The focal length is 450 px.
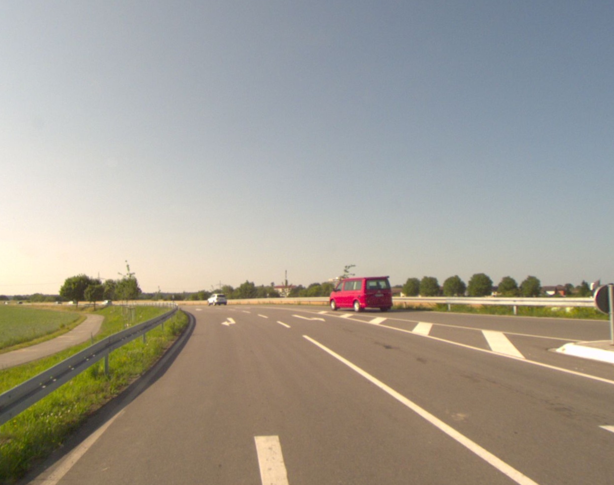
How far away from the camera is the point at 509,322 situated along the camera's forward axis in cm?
1817

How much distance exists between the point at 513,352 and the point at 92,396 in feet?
29.8

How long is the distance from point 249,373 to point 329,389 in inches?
86.4

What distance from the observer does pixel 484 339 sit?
13027mm

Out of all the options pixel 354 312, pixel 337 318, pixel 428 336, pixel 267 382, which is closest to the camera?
pixel 267 382

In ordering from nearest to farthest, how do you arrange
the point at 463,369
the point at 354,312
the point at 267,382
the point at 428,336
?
1. the point at 267,382
2. the point at 463,369
3. the point at 428,336
4. the point at 354,312

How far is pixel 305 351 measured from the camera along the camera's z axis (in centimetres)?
1138

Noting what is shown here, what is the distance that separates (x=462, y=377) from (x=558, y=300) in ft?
42.9

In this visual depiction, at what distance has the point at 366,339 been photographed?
1369 cm

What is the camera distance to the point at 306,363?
9764 millimetres

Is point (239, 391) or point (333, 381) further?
point (333, 381)

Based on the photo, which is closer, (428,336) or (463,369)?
(463,369)

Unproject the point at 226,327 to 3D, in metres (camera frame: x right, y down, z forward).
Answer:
(-3.51, 3.61, 18.64)

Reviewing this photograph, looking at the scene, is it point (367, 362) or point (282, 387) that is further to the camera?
point (367, 362)

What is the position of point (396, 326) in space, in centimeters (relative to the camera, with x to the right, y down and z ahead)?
(328, 319, 1728)

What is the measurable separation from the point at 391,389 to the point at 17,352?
2382 centimetres

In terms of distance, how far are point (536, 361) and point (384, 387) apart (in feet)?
12.9

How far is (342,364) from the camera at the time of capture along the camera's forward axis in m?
9.50

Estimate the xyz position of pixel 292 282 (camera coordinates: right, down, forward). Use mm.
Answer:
(-2219, 5421, 60174)

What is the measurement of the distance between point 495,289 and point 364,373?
39.2m

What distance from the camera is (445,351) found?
10.9m

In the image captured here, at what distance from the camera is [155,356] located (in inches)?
415

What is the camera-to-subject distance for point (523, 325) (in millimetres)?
16702
